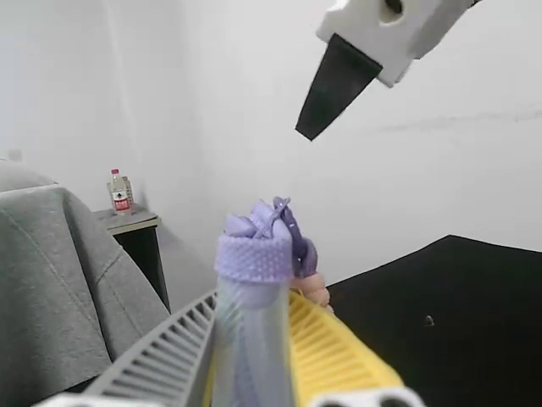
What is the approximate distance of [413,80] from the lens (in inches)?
28.75

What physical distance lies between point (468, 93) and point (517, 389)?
49.2 cm

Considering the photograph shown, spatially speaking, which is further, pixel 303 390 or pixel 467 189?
pixel 467 189

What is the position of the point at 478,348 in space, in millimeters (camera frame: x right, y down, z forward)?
(224, 155, 399)

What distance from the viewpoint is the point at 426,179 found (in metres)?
0.77

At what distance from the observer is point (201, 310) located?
109 mm

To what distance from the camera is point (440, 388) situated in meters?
0.35

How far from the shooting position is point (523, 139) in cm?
61.3

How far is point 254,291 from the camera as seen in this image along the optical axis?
10.0cm

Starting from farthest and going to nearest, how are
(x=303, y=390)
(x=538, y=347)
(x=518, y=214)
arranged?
1. (x=518, y=214)
2. (x=538, y=347)
3. (x=303, y=390)

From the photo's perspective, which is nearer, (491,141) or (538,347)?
(538,347)

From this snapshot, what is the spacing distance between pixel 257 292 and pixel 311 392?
0.089 feet

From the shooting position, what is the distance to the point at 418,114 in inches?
29.19

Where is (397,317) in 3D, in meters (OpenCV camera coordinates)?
(0.168, 0.147, 0.477)

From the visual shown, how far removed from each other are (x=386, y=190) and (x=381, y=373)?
2.659 ft

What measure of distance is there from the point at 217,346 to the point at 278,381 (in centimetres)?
1.8

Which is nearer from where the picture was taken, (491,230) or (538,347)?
(538,347)

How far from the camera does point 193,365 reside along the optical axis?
88mm

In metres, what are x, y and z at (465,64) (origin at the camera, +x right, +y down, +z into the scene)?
(0.343, -0.226, 0.651)

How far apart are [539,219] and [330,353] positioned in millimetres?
692

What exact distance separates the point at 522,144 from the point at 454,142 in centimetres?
11.0

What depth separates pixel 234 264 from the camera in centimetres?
10.1

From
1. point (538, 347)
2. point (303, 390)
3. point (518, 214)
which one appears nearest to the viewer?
point (303, 390)
